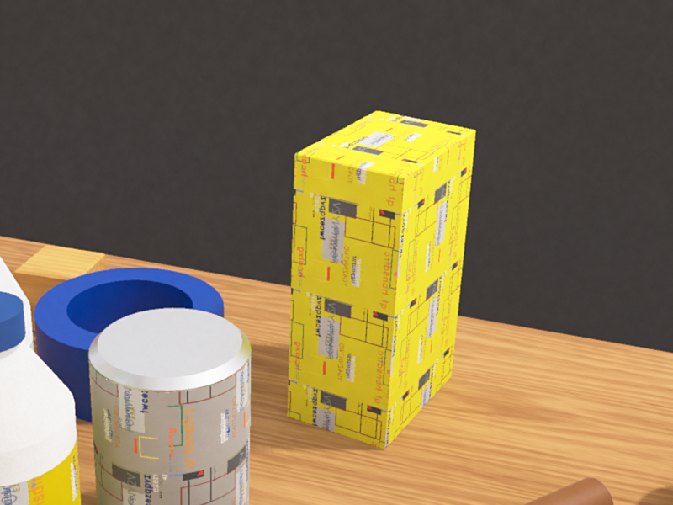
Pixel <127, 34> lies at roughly 108 cm from the camera.
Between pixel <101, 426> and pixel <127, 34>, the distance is 66 cm.
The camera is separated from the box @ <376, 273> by 59 cm.
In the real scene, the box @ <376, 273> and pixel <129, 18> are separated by 58 cm, point to point.
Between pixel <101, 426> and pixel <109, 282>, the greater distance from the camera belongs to pixel <109, 282>.
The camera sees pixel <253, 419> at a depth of 65 cm.
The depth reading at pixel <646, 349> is 75 cm.
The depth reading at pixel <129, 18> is 107 cm.
